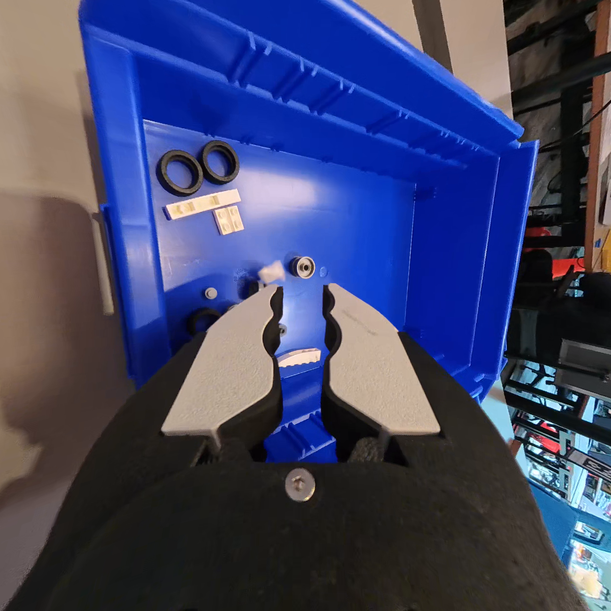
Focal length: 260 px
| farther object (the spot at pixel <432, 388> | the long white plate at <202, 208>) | the long white plate at <202, 208> |
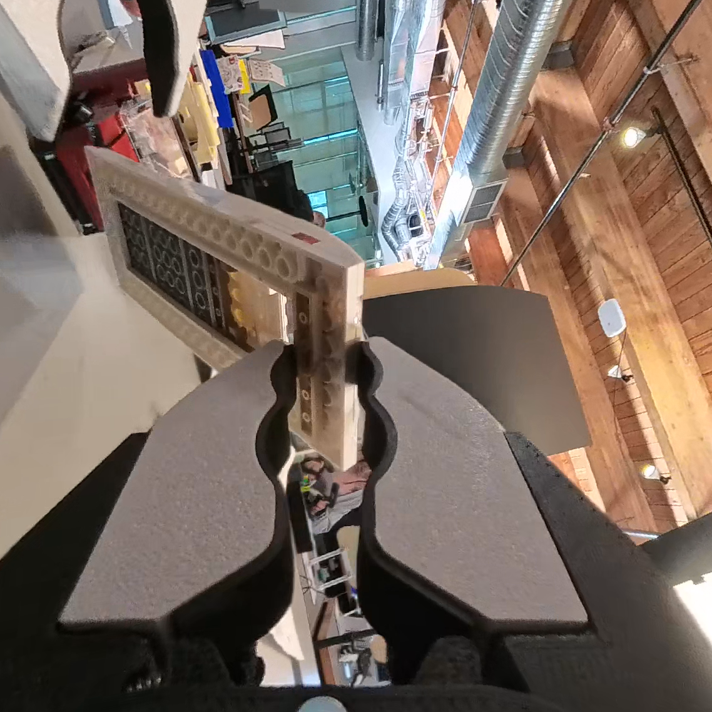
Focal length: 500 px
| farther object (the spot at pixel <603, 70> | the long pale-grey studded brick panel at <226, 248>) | the spot at pixel <603, 70> |
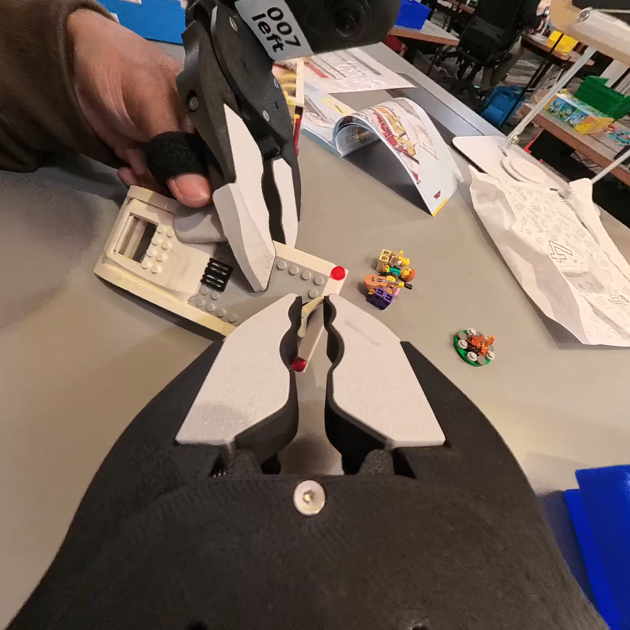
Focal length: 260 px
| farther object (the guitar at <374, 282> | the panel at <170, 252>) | the guitar |
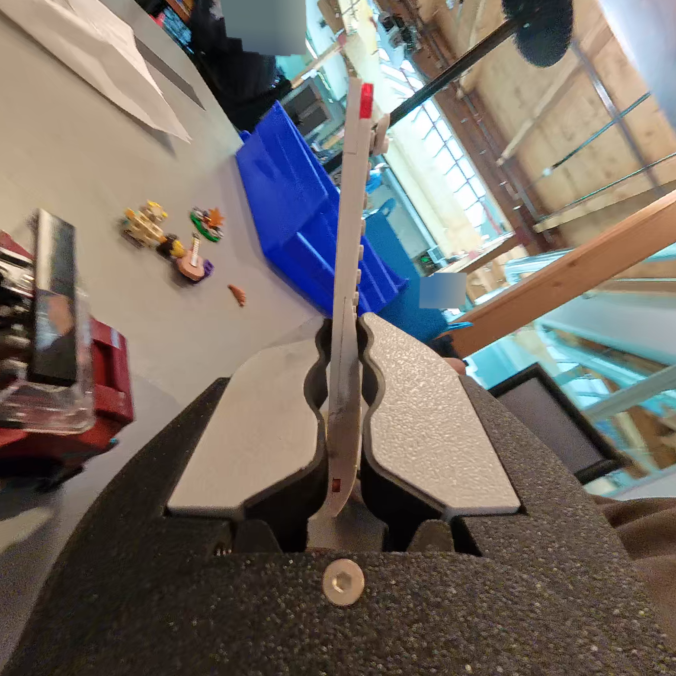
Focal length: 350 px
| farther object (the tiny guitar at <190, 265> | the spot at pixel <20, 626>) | the tiny guitar at <190, 265> |
